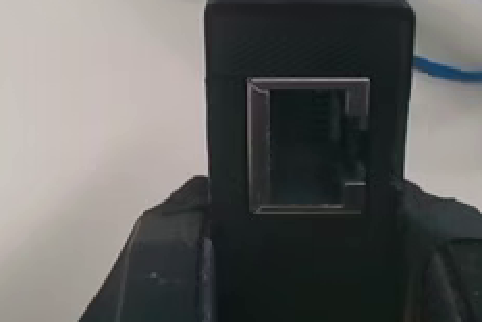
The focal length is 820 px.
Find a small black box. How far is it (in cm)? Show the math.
Pixel: (308, 23)
Edges: (210, 208), (395, 208)
Apparent span = 395 - 210 = 185 px
Actual span: about 1.8 cm
Distance from the camera = focal length * actual span / apparent span = 820 * 1.8 / 185 = 8.0 cm
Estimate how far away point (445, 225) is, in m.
0.081
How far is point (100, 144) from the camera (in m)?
0.239
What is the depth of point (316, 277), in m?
0.083
